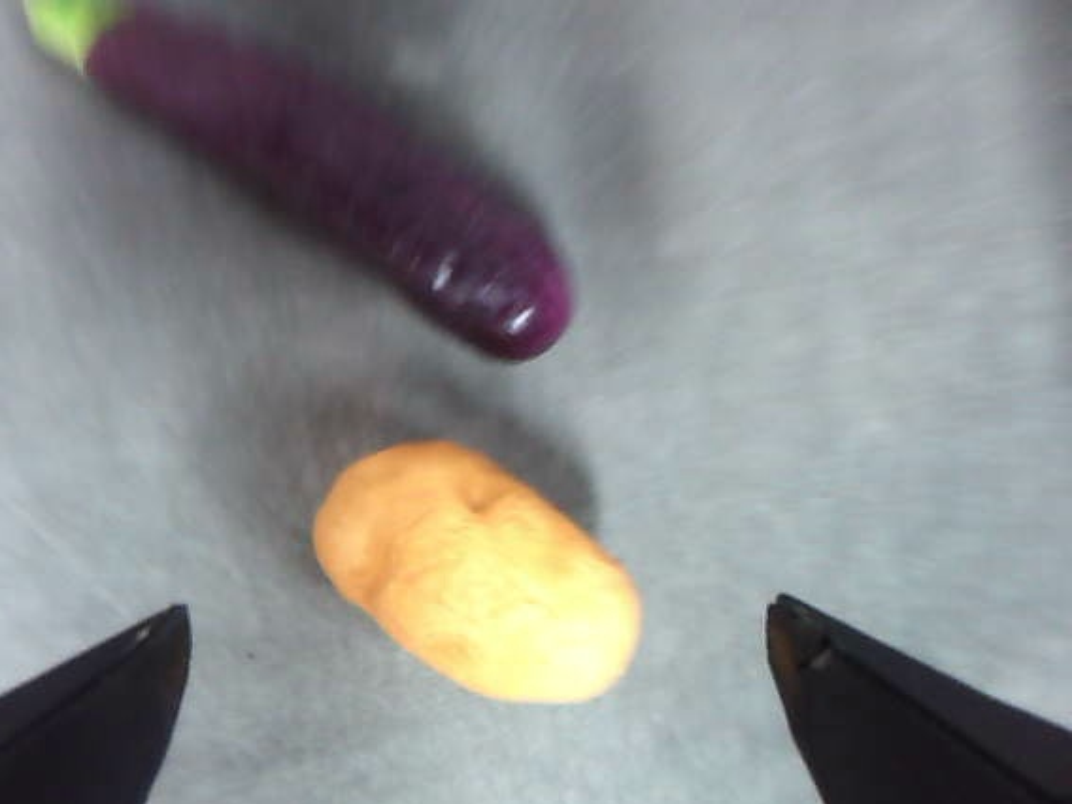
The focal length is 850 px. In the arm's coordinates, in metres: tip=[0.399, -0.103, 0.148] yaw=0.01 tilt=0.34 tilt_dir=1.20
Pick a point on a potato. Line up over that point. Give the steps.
Potato: at (480, 572)
Where the gripper would land: (439, 549)
Offset right in the image ≈ 0.010 m
Offset up in the image ≈ -0.005 m
Image right, in the arm's axes = (cos(yaw), sin(yaw)) = (cos(0.01), sin(0.01)) = (1.000, 0.010)
Image up, in the arm's axes = (-sin(yaw), cos(yaw)) = (-0.010, 1.000)
Move = offset right * image right + offset up * image up = 0.010 * (1.000, 0.010) + (-0.005) * (-0.010, 1.000) = (0.010, -0.005) m
Goal = tip + move = (0.399, -0.103) + (0.010, -0.005) = (0.409, -0.108) m
Distance to move = sqrt(0.010^2 + (-0.005)^2) = 0.011 m
Lined up to begin with (within 0.02 m)? 0.011 < 0.02, so yes
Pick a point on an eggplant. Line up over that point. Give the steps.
Eggplant: at (338, 168)
Where the gripper would land: (439, 549)
Offset right in the image ≈ -0.024 m
Offset up in the image ≈ 0.098 m
Image right, in the arm's axes = (cos(yaw), sin(yaw)) = (cos(0.01), sin(0.01)) = (1.000, 0.010)
Image up, in the arm's axes = (-sin(yaw), cos(yaw)) = (-0.010, 1.000)
Move = offset right * image right + offset up * image up = -0.024 * (1.000, 0.010) + 0.098 * (-0.010, 1.000) = (-0.025, 0.098) m
Goal = tip + move = (0.399, -0.103) + (-0.025, 0.098) = (0.374, -0.005) m
Distance to move = sqrt((-0.025)^2 + 0.098^2) = 0.101 m
Lined up to begin with (within 0.02 m)? 0.101 >= 0.02, so no
